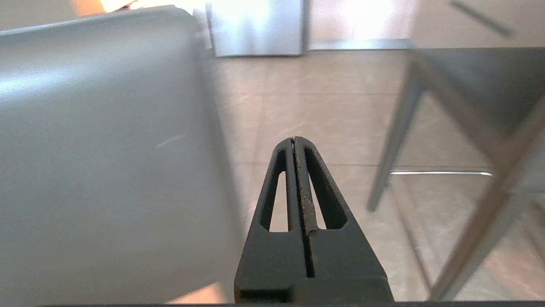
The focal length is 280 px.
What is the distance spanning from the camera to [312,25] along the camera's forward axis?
1.977m

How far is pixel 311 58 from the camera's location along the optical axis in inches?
82.46

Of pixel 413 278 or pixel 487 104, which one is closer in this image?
pixel 487 104

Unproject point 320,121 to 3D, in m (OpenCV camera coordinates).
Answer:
(0.250, -0.165, 1.477)

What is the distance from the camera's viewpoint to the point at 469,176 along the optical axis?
1.141 m

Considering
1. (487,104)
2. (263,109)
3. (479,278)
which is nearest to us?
(487,104)

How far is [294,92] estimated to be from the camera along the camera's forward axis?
172.1 cm

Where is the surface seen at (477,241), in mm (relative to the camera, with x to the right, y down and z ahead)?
(326, 140, 449)

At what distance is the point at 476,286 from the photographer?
0.806 meters

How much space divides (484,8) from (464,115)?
1.081 m

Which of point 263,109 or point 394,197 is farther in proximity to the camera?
point 263,109

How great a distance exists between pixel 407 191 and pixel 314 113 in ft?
2.099

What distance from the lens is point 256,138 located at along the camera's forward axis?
4.533 ft

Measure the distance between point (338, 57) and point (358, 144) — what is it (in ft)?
3.321

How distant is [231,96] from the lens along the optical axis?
1.703m

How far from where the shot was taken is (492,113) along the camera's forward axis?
0.463m

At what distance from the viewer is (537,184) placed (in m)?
0.352

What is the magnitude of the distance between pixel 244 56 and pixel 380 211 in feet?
5.152

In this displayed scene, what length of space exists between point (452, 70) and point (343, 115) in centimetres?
92.5

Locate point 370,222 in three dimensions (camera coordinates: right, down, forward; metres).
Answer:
(0.341, 0.241, 0.988)

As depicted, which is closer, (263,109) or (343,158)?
(343,158)

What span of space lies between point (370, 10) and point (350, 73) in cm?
43.0

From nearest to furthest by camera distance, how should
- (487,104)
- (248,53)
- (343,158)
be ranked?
(487,104), (343,158), (248,53)
